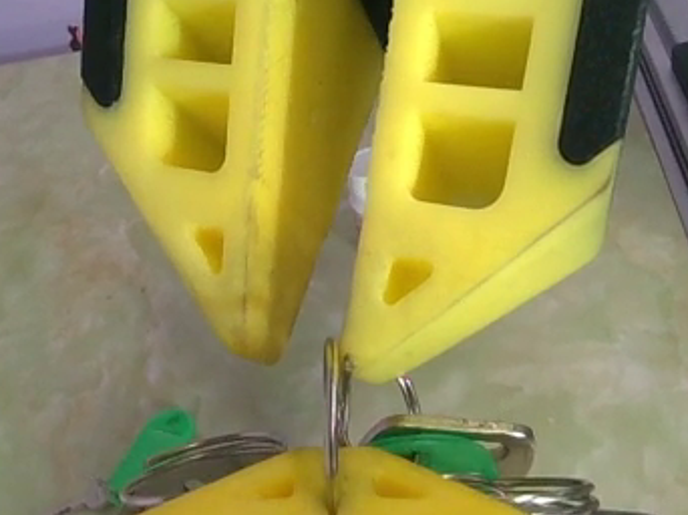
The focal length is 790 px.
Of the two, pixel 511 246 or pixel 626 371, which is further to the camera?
pixel 626 371

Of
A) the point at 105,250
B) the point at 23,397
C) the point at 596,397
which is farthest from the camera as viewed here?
the point at 105,250

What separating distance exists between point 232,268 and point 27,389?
321 millimetres

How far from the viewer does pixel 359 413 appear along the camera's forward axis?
325mm

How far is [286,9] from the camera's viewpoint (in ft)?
0.307

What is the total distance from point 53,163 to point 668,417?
1.403 ft

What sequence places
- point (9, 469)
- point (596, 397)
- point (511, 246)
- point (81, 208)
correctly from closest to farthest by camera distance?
point (511, 246) < point (596, 397) < point (9, 469) < point (81, 208)

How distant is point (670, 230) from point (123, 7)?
325mm

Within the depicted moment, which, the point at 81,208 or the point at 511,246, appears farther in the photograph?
the point at 81,208

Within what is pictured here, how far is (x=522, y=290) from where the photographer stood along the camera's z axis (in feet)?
0.295

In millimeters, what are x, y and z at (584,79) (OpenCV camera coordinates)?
(24, -18, 79)

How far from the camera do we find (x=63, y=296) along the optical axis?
16.87 inches

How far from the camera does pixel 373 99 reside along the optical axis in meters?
0.136

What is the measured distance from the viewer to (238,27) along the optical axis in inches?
3.57

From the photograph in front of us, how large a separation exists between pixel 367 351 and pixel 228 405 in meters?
0.265

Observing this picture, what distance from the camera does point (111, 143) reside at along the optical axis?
3.85 inches

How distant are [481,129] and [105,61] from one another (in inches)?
1.86

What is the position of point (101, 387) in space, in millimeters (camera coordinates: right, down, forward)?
(-112, 60, 369)

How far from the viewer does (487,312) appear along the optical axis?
0.090 metres

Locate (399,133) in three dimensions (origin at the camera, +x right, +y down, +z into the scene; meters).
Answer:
(0.006, -0.014, 0.086)

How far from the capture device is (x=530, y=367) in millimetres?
326

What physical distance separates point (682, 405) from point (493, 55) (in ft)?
0.814

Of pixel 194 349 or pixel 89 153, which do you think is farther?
pixel 89 153
